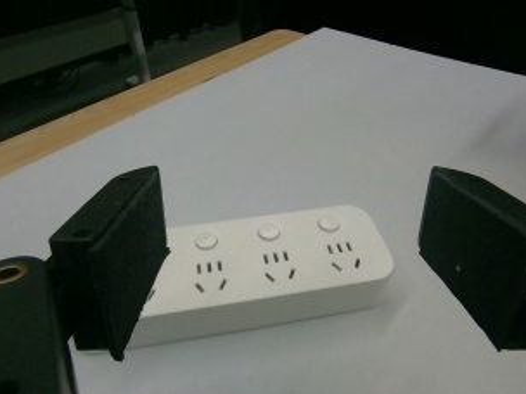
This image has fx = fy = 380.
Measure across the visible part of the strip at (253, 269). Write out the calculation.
Physical size ≈ 7.4 cm
Edges: (245, 219), (263, 326)
Size in the image = √((263 − 245)² + (326 − 219)²) = 109 px
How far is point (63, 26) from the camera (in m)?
1.50
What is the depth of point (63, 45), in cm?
152.5
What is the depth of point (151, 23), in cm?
243.6
